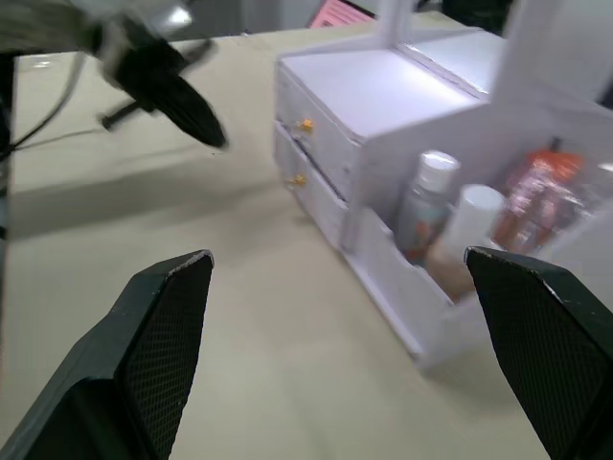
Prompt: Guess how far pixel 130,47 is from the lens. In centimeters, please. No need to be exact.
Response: 27 cm from the camera.

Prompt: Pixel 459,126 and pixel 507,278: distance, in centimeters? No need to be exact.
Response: 23 cm

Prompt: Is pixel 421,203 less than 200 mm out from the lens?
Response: Nope.

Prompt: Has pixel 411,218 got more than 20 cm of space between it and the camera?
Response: Yep.

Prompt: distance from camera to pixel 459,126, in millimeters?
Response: Roughly 286 mm from the viewpoint.

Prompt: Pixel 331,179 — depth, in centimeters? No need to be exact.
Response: Pixel 331,179 sits about 29 cm away.

